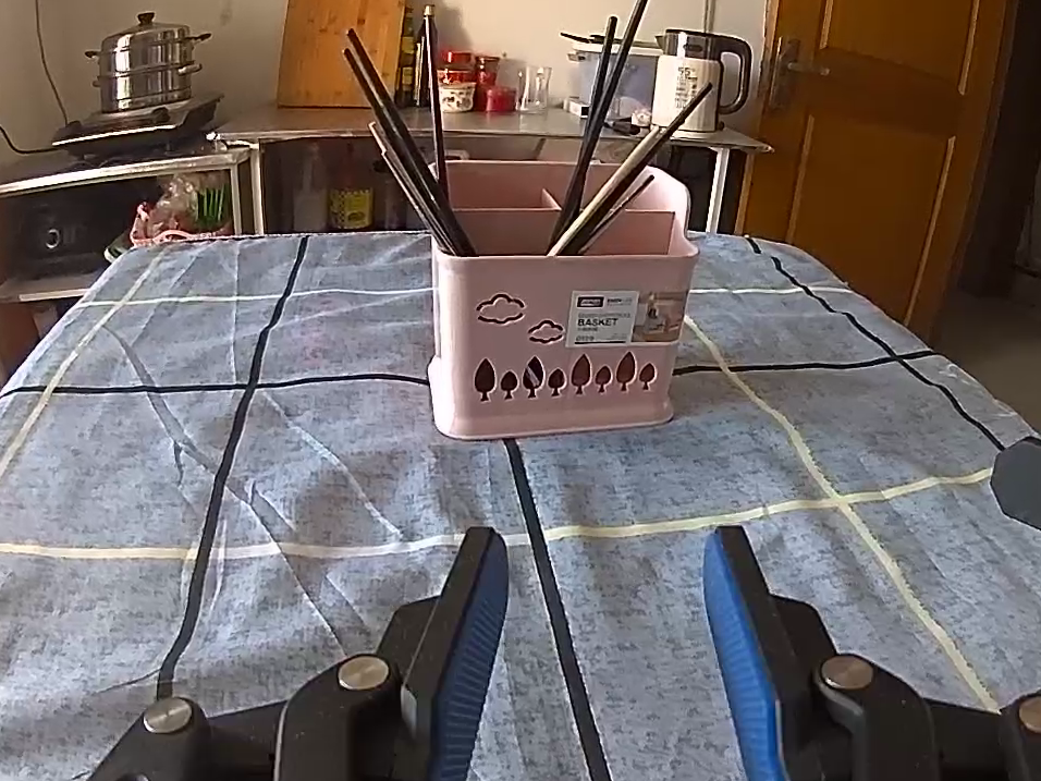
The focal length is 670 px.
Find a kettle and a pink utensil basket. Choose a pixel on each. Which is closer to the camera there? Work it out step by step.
Kettle: at (694, 55), depth ~ 132.7 cm
Pink utensil basket: at (549, 344), depth ~ 37.7 cm
Compare the depths: 37.7 < 132.7
Closer to the camera: pink utensil basket
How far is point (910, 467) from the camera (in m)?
0.390
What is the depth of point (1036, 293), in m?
3.154
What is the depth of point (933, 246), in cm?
185.6
